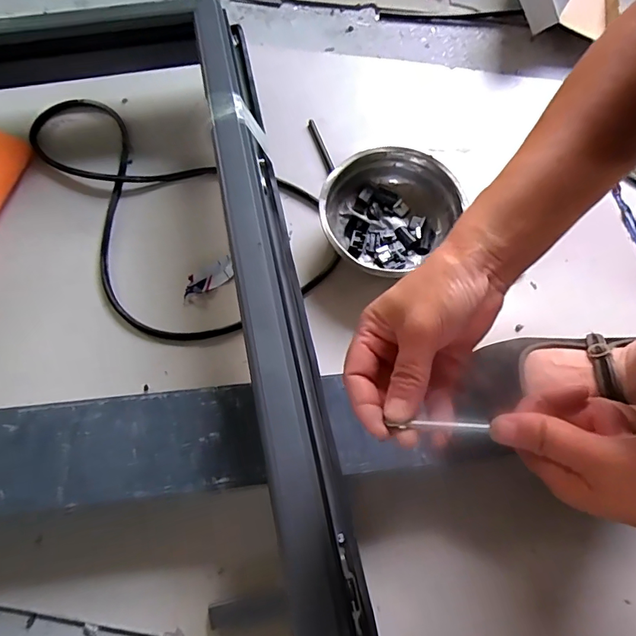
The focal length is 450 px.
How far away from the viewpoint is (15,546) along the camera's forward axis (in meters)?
0.451

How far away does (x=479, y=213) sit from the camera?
0.947 feet

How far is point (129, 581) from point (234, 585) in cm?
10.4

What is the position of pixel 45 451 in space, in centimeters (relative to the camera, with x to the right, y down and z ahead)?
(-26.2, 12.8, 43.4)

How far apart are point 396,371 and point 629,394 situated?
22.9cm

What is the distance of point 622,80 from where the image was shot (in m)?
0.275

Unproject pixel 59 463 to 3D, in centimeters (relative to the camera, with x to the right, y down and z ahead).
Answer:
(-24.6, 13.8, 42.9)

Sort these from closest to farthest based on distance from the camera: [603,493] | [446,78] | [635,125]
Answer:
[603,493], [635,125], [446,78]

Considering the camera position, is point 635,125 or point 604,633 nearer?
point 635,125

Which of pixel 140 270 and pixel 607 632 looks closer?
pixel 607 632

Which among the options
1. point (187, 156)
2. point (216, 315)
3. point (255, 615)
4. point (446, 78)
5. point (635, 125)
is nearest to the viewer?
point (635, 125)

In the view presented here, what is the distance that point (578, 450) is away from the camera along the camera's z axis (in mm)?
236

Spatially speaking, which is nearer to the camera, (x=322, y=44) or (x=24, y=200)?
(x=24, y=200)

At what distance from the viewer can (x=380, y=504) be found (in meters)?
0.471

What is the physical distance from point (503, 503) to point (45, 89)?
802 mm

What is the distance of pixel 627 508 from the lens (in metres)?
0.221

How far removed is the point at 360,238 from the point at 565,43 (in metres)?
0.549

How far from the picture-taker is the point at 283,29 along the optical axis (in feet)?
2.598

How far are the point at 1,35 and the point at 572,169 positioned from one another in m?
0.687

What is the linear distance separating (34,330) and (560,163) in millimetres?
576

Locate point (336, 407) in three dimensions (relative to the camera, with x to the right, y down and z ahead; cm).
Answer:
(1.8, 9.1, 45.5)

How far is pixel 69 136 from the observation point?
0.660 m

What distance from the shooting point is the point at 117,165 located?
638 mm
